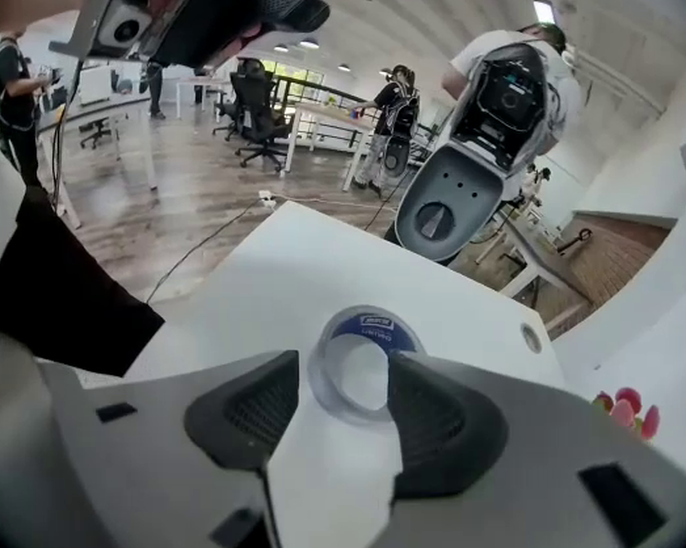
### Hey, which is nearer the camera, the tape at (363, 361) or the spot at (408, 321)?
The tape at (363, 361) is the nearer one.

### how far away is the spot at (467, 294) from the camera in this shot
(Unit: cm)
Estimated at 31.1 centimetres.

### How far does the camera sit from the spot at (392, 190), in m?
The depth is 2.695 metres.

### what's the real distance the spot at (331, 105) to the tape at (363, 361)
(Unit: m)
Around 2.629 metres, point to point.

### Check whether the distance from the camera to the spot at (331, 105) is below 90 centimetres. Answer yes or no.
No.

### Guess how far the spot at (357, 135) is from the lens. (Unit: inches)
Its depth is about 119.4 inches.

